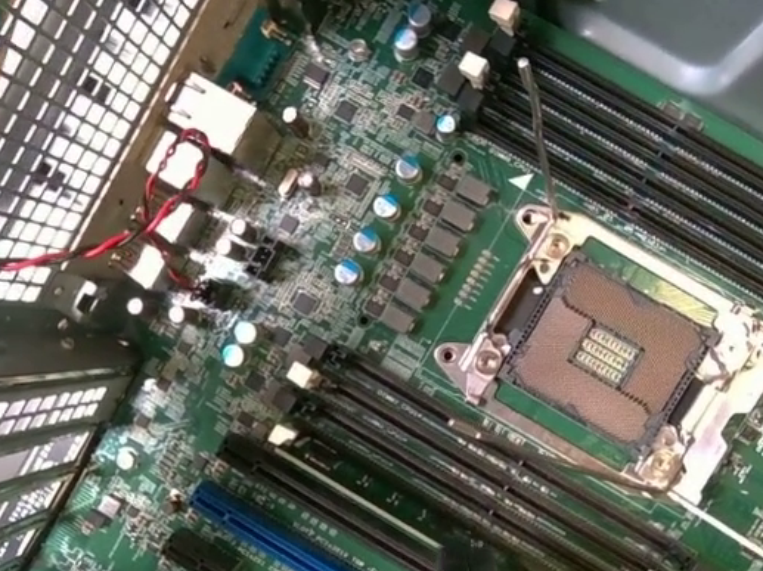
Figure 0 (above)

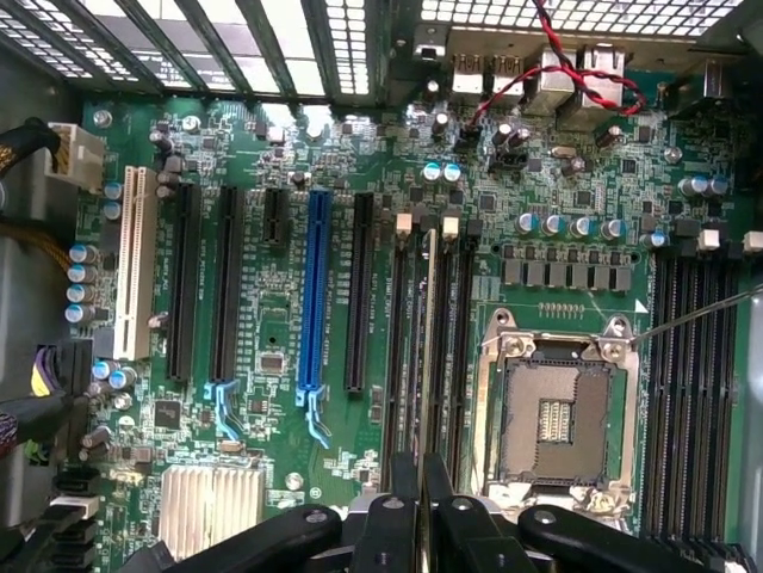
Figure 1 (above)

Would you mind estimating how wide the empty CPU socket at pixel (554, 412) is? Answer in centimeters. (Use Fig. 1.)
4.7 cm.
